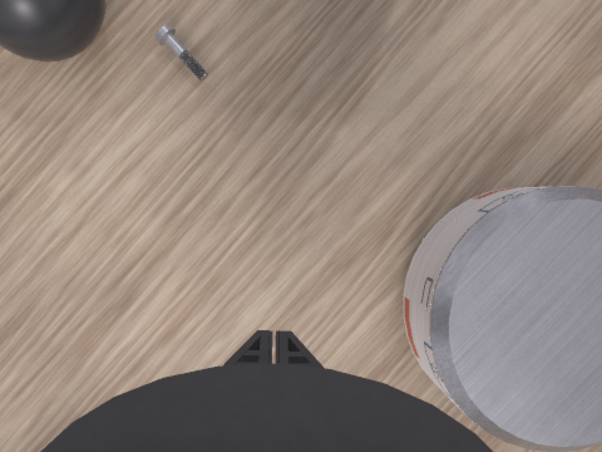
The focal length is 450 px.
In camera coordinates, the bolt seen at 179,50 has a depth of 0.153 metres.
The estimated depth of the can seen at 546,314 from the camera is 0.141 metres.
distance from the bolt seen at 179,50 to the can seen at 546,314 is roughly 0.146 metres
The distance from the camera to the spot at pixel 453,348 is 0.139 metres.
Looking through the camera, the spot at pixel 291,18 is about 0.162 metres away.
Relative to the camera, the spot at pixel 281,252 sits at a depth of 0.167 metres.
The z-distance from the camera to the spot at pixel 554,43 is 0.173 metres.
The straight-line distance between the spot at pixel 522,111 and the spot at pixel 281,252 is 0.105 metres.
